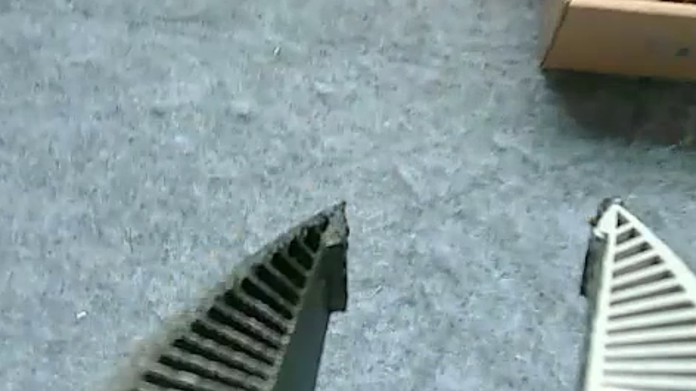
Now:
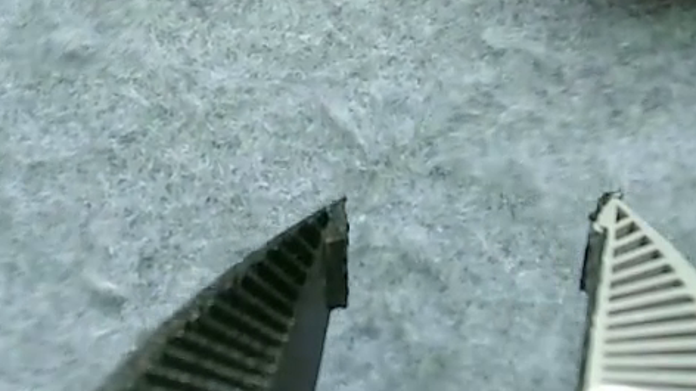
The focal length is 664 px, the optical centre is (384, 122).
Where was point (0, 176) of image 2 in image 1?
[192, 188]
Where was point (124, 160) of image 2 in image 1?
[270, 187]
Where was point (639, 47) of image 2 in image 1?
[586, 157]
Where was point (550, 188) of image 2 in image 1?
[524, 232]
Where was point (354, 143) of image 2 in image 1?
[411, 193]
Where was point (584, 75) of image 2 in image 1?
[551, 169]
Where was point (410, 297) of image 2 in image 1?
[436, 287]
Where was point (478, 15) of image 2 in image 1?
[491, 125]
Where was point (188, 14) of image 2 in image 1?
[315, 102]
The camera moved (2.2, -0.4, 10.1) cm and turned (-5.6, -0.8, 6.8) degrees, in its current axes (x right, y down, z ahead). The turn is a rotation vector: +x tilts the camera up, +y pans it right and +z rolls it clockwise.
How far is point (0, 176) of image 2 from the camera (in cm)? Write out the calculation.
Same point in image 1: (192, 188)
Lens distortion: small
Corrected for the turn = (192, 188) rotated by (5.6, 0.8, -6.8) degrees = (208, 144)
Shift in x = 208 − 0 = 208 px
Pixels from centre = 208 − 384 = -176 px
Depth = (focal length × move right − pixels from centre × move ahead) ÷ shift = (664 × 2.2 − (-176) × 10.1) ÷ 208 = (1460.8 − (-1777.6)) ÷ 208 = 3238.4 ÷ 208 = 15.6 cm
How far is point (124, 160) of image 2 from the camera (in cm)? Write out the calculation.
Same point in image 1: (270, 187)
Lens distortion: small
Corrected for the turn = (270, 187) rotated by (5.6, 0.8, -6.8) degrees = (285, 134)
Shift in x = 285 − 124 = 161 px
Pixels from centre = 285 − 384 = -99 px
Depth = (focal length × move right − pixels from centre × move ahead) ÷ shift = (664 × 2.2 − (-99) × 10.1) ÷ 161 = (1460.8 − (-999.9)) ÷ 161 = 2460.7 ÷ 161 = 15.3 cm
